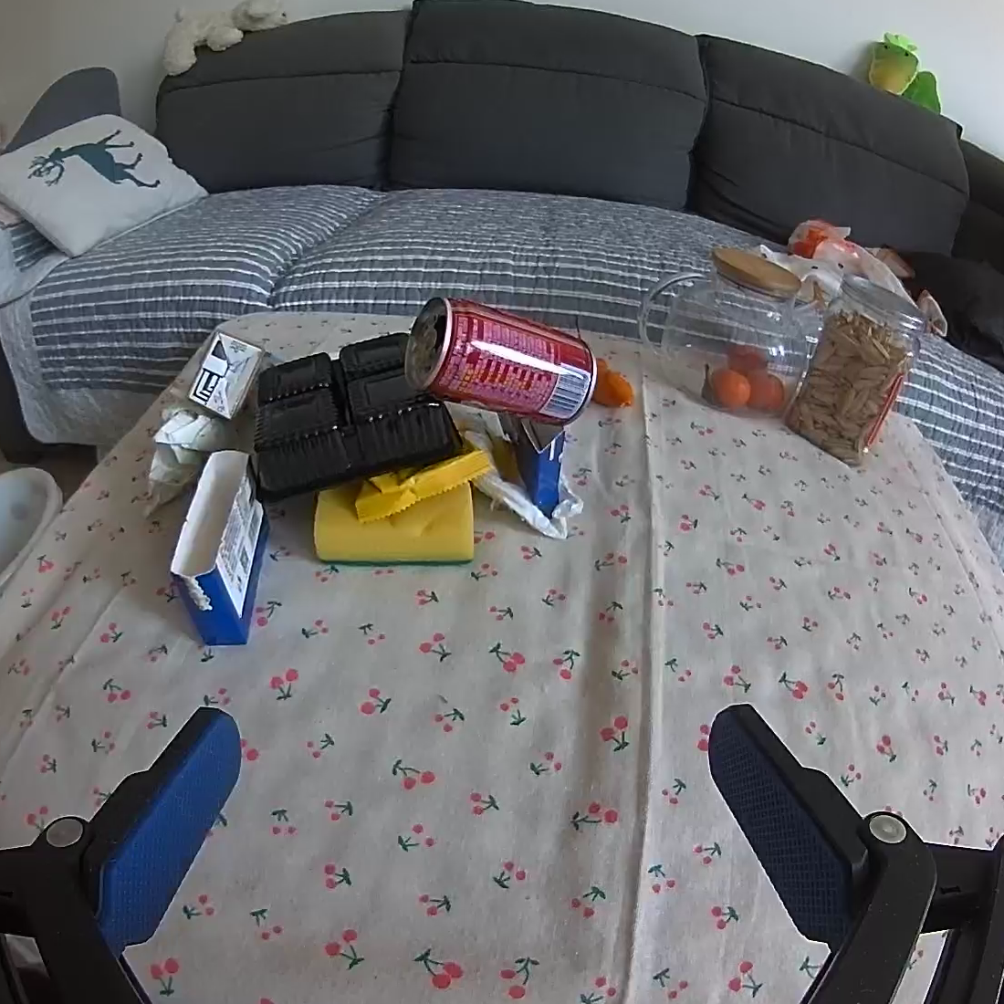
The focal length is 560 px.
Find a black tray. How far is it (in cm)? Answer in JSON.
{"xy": [350, 423], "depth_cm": 27.7}
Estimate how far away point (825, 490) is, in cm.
38.1
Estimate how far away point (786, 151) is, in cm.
72.3
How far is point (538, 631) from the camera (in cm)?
28.3
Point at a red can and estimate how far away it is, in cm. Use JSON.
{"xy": [501, 360], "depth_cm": 24.9}
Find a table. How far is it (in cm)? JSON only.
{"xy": [565, 730], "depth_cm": 24.3}
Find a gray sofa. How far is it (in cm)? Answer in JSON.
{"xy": [548, 120], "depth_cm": 77.8}
